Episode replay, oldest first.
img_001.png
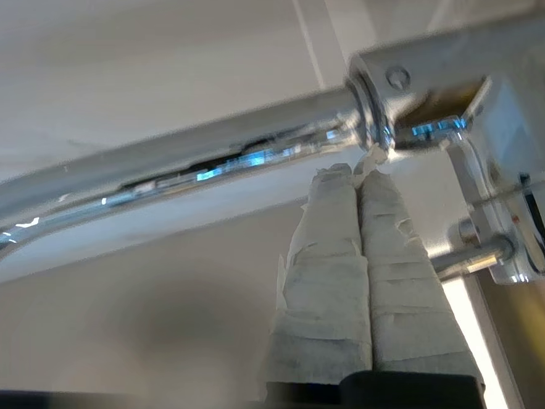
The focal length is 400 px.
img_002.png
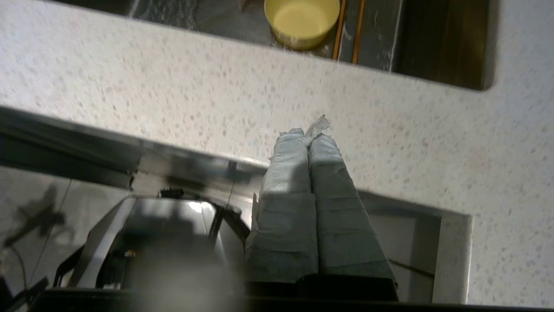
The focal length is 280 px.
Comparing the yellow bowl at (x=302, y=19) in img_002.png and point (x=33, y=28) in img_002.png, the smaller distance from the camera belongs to point (x=33, y=28) in img_002.png.
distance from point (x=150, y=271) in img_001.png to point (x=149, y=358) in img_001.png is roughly 11 centimeters
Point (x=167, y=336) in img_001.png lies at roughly 52 centimeters from the camera.
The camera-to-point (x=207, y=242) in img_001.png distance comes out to 54 centimeters.
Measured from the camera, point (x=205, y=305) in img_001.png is 53 centimeters away.
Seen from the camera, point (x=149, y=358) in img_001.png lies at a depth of 52 centimeters.
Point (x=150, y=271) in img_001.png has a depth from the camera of 54 centimeters.
